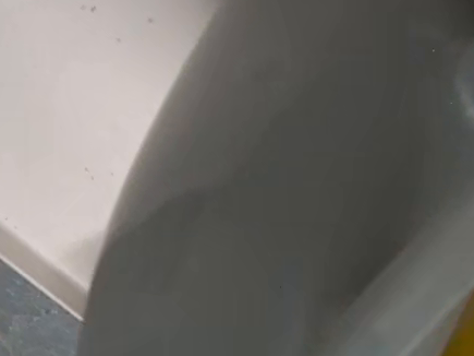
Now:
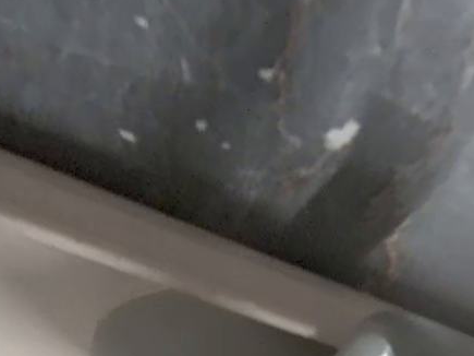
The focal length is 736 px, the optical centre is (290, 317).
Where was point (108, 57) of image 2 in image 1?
out of view
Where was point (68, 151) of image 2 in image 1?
out of view
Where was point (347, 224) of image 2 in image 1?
out of view
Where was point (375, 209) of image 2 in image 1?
out of view
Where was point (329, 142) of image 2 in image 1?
out of view
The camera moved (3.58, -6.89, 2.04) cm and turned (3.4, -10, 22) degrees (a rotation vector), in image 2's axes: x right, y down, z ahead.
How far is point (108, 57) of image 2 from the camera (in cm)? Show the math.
Same point in image 1: out of view, so can't triangulate
Depth by eye ≈ 9.5 cm
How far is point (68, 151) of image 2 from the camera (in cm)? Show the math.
Same point in image 1: out of view, so can't triangulate
Depth by eye ≈ 11.2 cm
